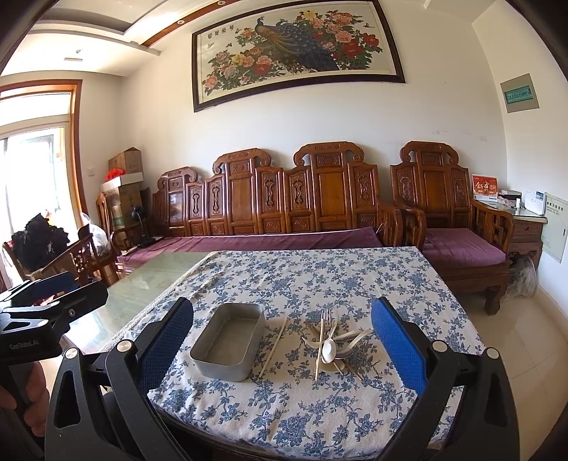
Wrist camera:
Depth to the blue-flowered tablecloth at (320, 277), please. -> 0.73 metres
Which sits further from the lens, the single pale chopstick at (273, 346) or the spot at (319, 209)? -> the spot at (319, 209)
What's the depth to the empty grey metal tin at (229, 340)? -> 0.48 metres
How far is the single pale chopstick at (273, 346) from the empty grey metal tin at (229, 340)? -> 0.11 metres
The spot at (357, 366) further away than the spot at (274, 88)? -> no
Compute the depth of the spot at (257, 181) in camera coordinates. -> 1.66 metres
